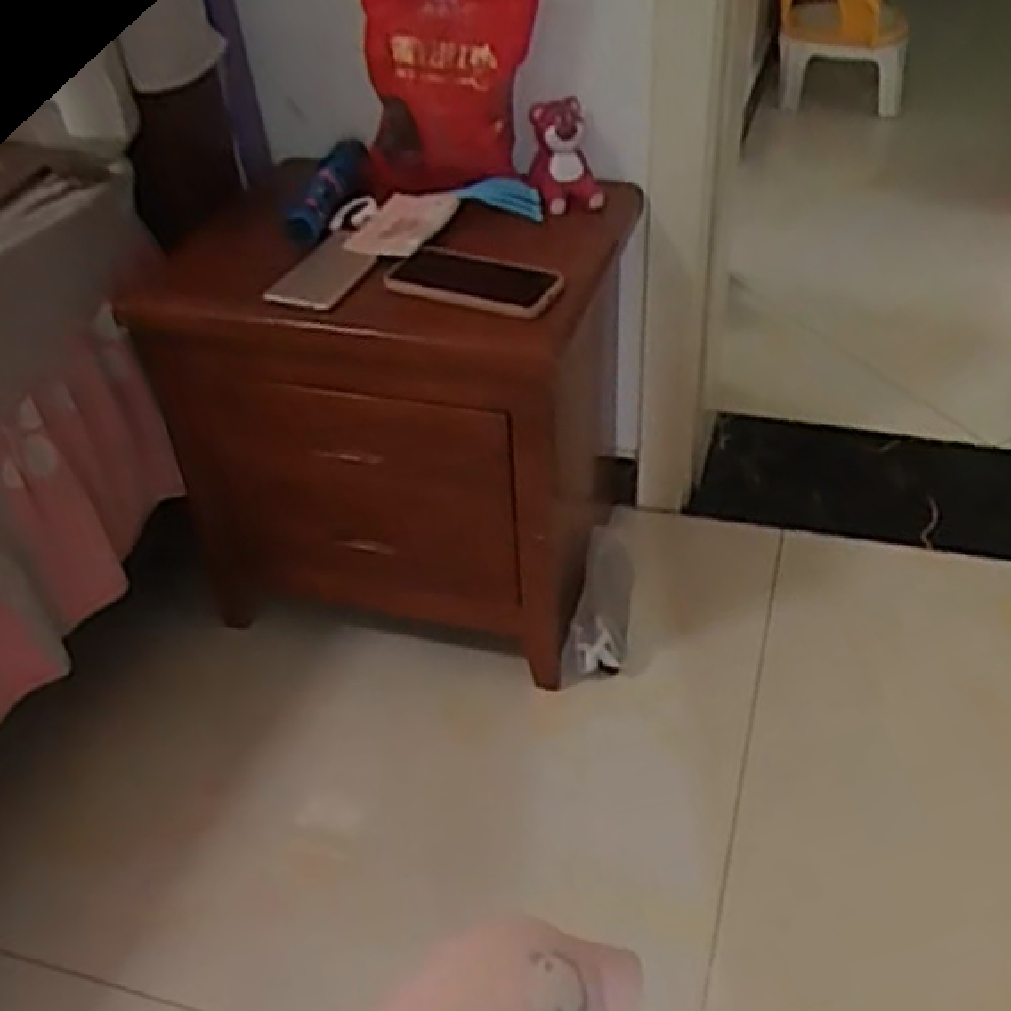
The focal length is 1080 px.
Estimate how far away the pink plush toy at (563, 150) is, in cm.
118.6
